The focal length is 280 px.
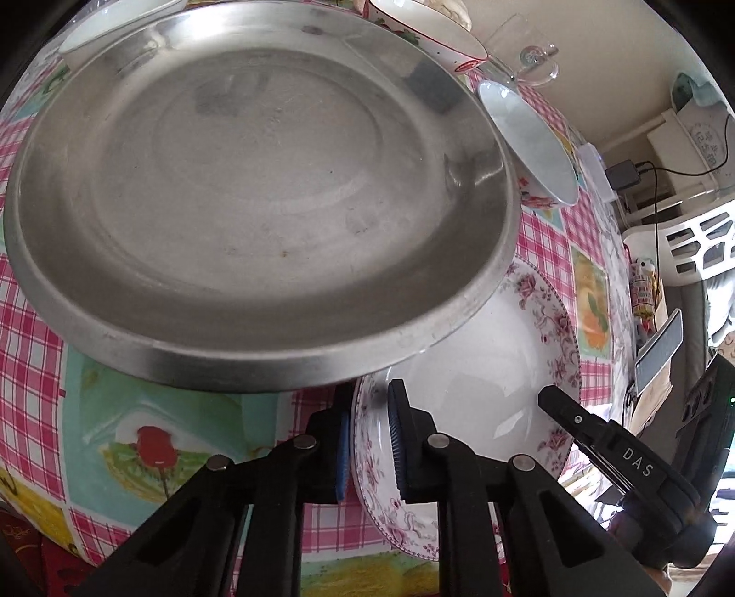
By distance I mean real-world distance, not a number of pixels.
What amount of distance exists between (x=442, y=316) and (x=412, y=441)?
0.131 feet

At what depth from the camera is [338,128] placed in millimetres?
118

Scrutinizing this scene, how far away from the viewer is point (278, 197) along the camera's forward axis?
101 millimetres

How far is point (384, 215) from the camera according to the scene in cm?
11.9

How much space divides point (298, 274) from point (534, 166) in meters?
0.218

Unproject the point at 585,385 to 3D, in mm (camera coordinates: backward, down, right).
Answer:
(-217, 71, 224)

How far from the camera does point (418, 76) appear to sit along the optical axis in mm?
130

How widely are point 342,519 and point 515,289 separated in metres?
0.166

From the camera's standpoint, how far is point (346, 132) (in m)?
0.120

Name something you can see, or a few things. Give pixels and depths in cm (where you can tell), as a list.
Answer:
- glass mug [528,50]
- large steel plate [257,197]: 9.7 cm
- smaller red-rimmed bowl [426,27]

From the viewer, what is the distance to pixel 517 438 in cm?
16.0

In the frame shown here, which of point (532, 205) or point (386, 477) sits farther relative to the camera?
point (532, 205)

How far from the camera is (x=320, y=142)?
0.370 ft

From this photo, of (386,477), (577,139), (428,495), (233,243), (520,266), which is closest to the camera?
(428,495)

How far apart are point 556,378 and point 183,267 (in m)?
0.230

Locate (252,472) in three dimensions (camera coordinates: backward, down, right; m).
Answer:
(-0.066, 0.045, -0.033)

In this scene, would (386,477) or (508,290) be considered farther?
(508,290)

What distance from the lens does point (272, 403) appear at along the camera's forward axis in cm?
11.5
